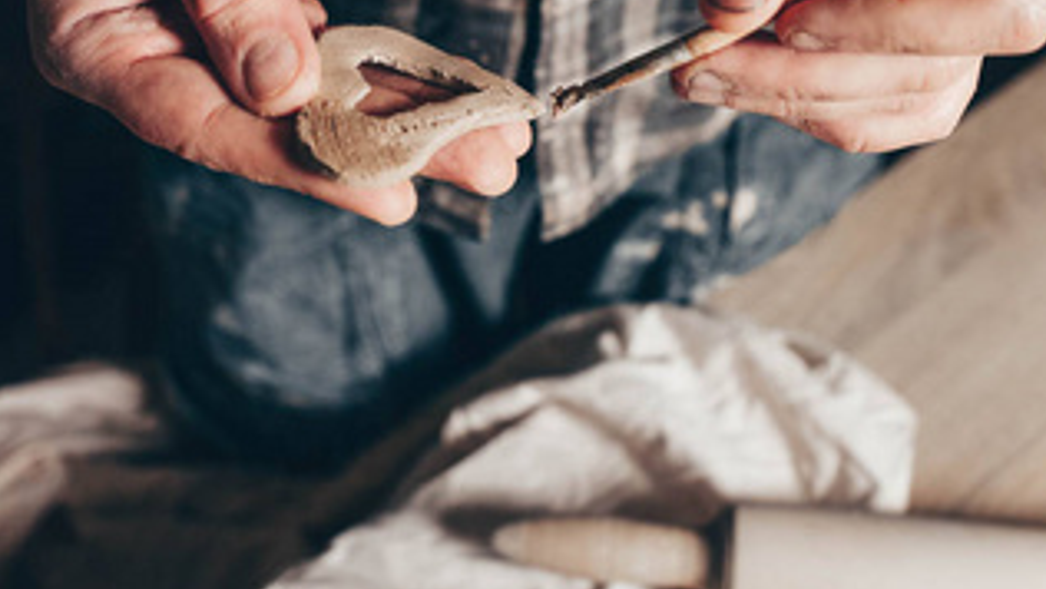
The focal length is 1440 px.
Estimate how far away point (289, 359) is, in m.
0.68
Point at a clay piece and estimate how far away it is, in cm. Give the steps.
Position in the image: (398, 130)
Endpoints: (299, 117), (544, 104)
Size in pixels = √((544 - 299)² + (117 - 104)²) = 245 px
Real size ≈ 8.0 cm
Distance from the camera = focal length · real size / size in pixels = 1440 · 8.0 / 245 = 47.0 cm
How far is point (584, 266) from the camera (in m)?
0.68
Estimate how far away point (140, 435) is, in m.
0.70
